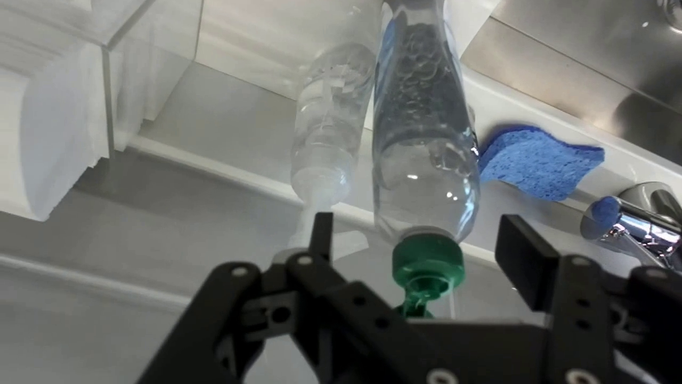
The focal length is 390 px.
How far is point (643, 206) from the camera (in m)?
0.413
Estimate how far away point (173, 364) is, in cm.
7.9
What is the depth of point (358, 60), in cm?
31.6
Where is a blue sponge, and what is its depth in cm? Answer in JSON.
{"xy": [540, 162], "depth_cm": 38.4}
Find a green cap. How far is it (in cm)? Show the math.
Location: (428, 259)
Edge pixels: (395, 281), (464, 260)
Apparent span = sqrt((464 - 395)**2 + (281 - 260)**2) = 72 px
True span ~ 3.0 cm
Distance from the camera = focal length * true span / apparent span = 390 * 3.0 / 72 = 16.2 cm
